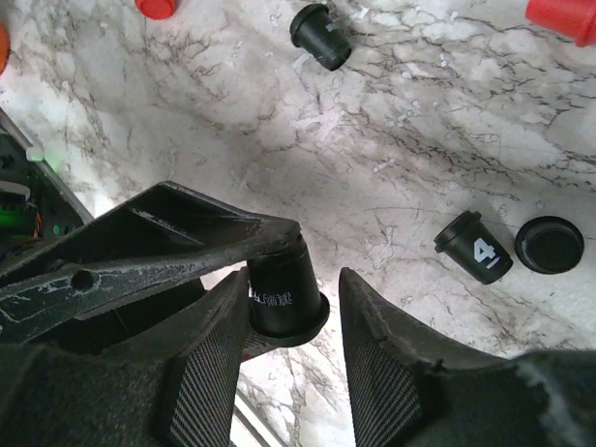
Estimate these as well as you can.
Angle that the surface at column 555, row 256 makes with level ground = 3°
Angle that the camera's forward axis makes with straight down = 26°
